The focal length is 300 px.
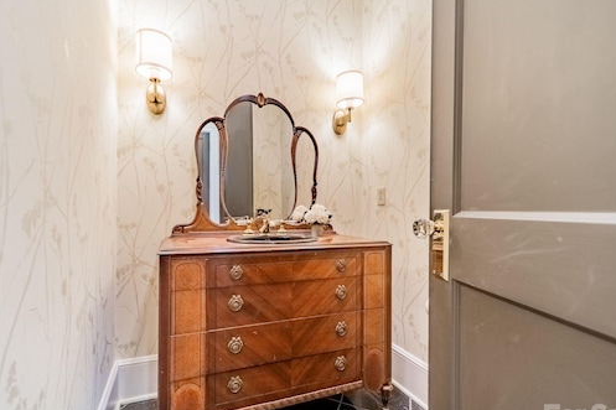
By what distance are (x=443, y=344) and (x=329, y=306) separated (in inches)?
27.9

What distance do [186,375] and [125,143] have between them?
3.91ft

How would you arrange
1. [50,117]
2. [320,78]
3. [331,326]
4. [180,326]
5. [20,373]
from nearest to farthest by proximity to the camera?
[20,373] → [50,117] → [180,326] → [331,326] → [320,78]

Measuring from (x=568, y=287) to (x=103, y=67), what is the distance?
1560 mm

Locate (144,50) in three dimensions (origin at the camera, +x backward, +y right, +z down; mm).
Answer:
(-1403, -823, -771)

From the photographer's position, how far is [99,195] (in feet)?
3.57

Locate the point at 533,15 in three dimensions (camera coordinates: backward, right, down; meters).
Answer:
(-0.53, 0.35, -0.30)

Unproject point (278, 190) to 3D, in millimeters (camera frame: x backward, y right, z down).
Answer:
(-1820, -199, -90)

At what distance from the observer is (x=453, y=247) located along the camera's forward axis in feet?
2.18

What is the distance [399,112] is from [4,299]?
5.95ft

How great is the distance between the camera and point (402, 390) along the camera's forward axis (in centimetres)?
168

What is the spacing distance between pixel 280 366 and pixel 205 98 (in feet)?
4.79

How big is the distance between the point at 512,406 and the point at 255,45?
1939 mm

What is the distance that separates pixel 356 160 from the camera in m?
2.08

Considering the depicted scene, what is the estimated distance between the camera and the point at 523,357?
0.53 metres

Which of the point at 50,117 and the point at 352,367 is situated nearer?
the point at 50,117

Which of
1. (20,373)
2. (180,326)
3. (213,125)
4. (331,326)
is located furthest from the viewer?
(213,125)

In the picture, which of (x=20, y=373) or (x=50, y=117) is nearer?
(x=20, y=373)

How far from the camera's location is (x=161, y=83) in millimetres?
1562

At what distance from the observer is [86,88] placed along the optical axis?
2.96 feet

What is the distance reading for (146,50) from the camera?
141 cm

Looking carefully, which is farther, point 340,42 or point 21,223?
point 340,42

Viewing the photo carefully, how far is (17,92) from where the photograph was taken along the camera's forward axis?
500mm
